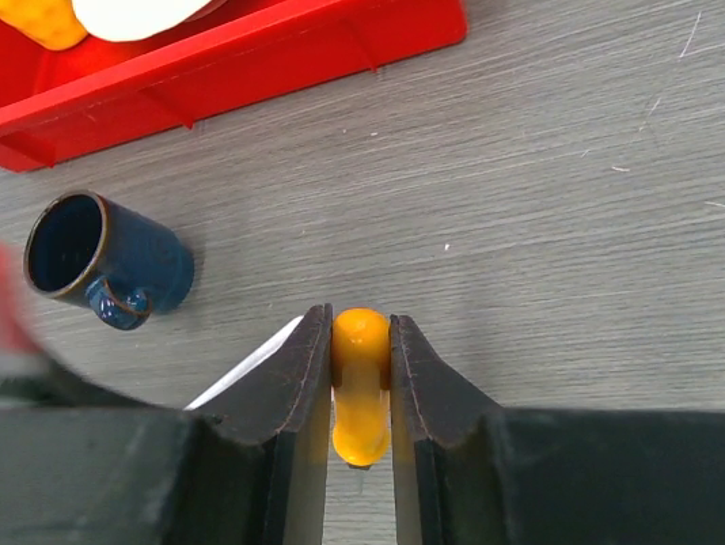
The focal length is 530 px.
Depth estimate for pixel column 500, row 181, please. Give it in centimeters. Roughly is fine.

29 centimeters

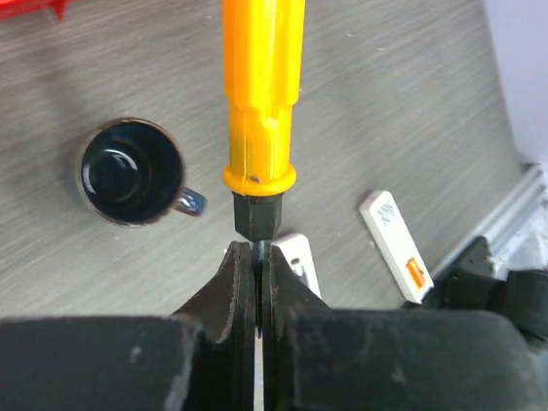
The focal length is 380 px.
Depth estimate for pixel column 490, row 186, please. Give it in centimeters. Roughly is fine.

58 centimeters

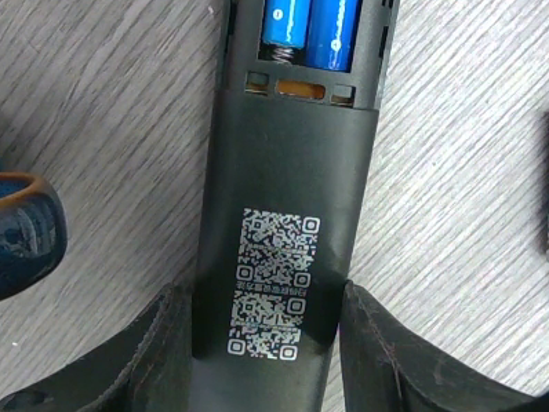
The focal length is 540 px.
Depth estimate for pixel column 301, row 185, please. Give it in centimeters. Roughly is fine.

13 centimeters

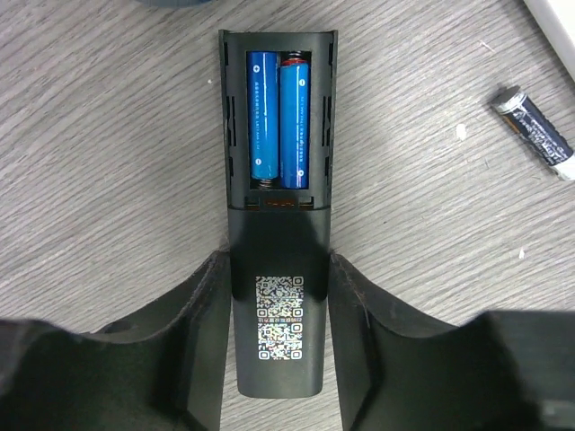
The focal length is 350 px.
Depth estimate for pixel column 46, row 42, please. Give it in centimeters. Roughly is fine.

12 centimeters

